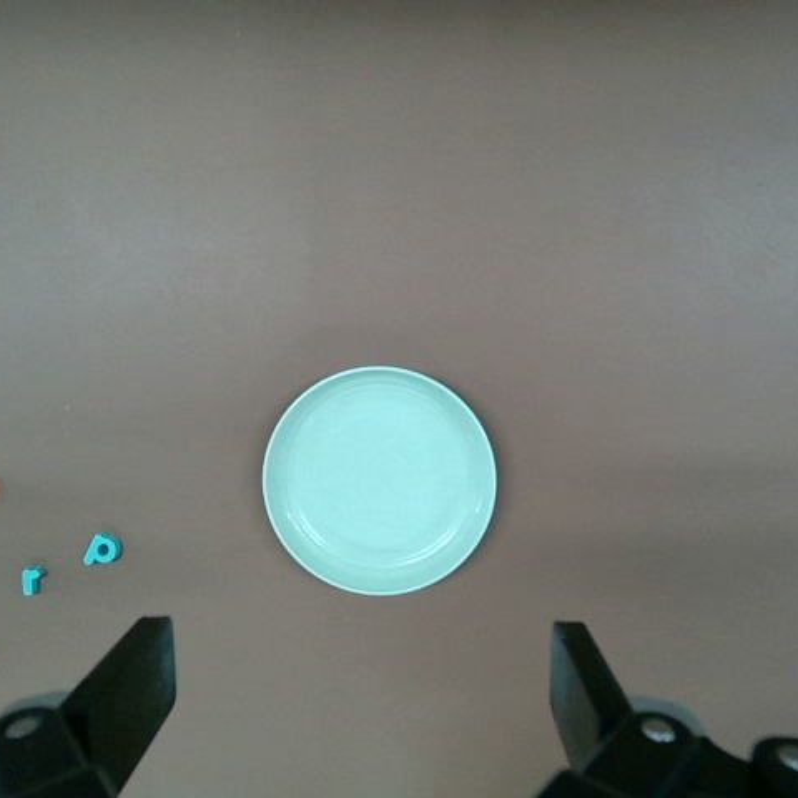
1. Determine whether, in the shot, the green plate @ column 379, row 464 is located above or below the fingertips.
above
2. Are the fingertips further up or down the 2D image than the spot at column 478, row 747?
up
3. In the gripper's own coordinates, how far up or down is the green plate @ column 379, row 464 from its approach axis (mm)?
down 41 mm
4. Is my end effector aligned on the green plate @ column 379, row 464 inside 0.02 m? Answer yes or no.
no
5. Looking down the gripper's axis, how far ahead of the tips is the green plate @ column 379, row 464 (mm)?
397 mm
